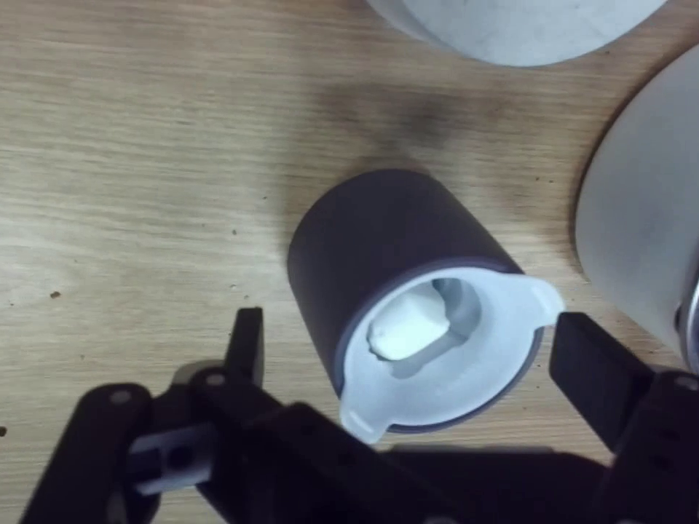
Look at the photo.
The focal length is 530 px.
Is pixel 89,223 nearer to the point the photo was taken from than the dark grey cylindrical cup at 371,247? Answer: no
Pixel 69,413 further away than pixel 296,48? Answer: yes
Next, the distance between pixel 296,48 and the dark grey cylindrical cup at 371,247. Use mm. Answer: around 88 millimetres
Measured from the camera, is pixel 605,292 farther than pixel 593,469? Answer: yes
